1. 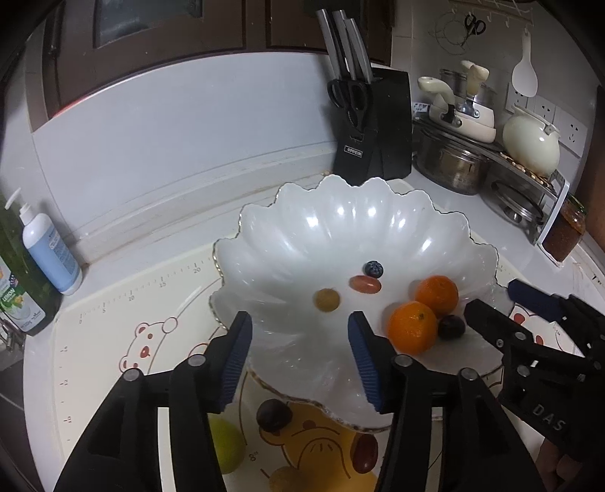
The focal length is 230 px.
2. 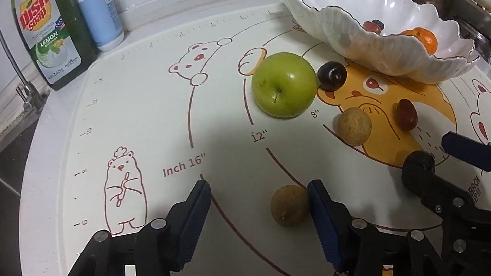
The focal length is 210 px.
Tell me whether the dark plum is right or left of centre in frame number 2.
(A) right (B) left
A
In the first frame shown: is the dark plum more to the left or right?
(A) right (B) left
A
